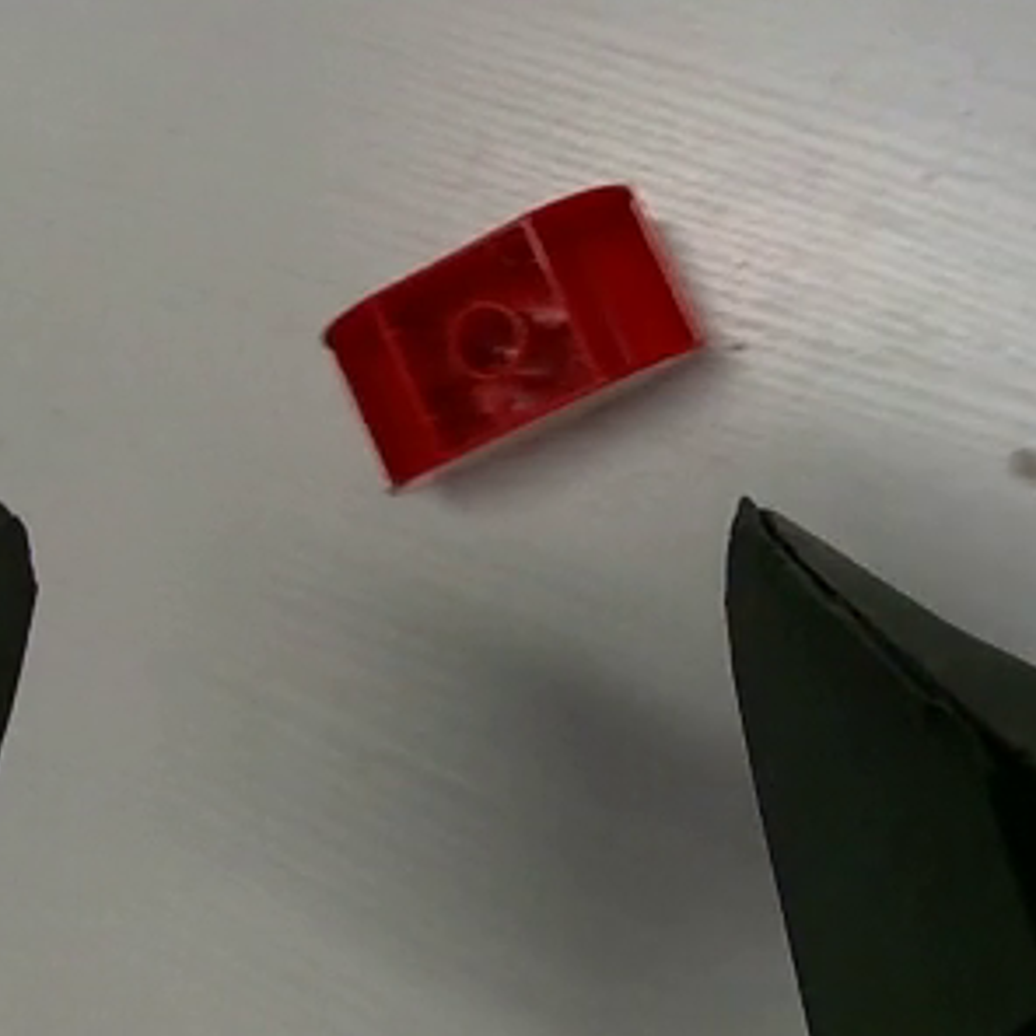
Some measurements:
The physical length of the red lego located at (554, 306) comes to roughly 59 mm.
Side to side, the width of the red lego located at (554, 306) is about 31 mm.
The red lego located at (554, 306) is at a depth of 230 mm.
